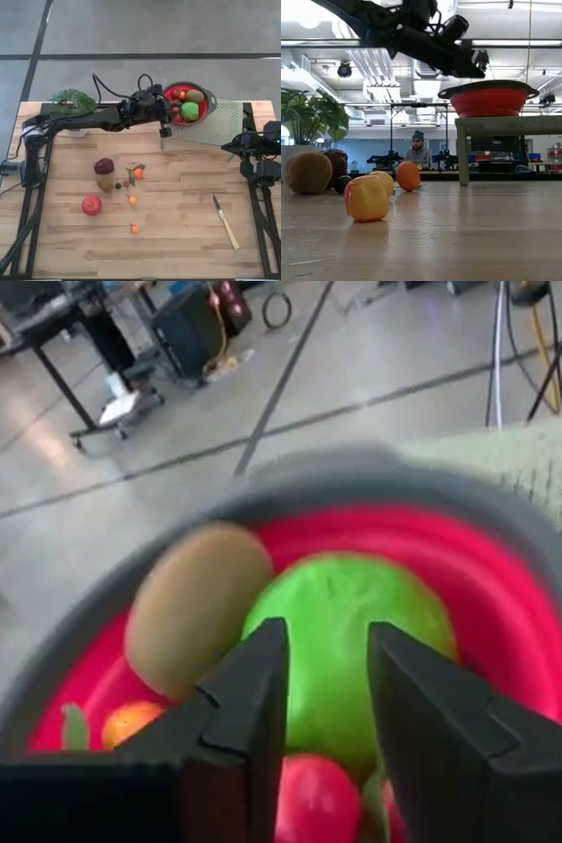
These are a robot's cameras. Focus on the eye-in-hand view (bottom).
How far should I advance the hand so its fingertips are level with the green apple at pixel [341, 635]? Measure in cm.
4.4 cm

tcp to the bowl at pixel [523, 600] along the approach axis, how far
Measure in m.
0.047 m

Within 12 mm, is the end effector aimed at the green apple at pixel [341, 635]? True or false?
False

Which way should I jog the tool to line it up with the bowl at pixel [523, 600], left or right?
Right

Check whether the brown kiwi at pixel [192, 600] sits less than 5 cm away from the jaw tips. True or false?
False

